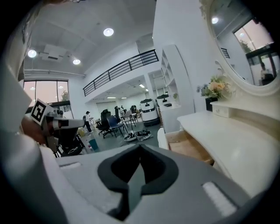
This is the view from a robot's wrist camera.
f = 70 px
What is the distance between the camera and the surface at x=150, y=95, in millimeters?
about 3196 millimeters
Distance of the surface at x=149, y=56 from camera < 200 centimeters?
no
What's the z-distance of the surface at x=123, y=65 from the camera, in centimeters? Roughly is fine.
about 332 centimeters
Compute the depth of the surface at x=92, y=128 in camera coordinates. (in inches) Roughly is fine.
about 157 inches
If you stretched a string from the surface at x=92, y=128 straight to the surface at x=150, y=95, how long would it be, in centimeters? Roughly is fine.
about 440 centimeters
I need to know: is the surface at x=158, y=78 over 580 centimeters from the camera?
no
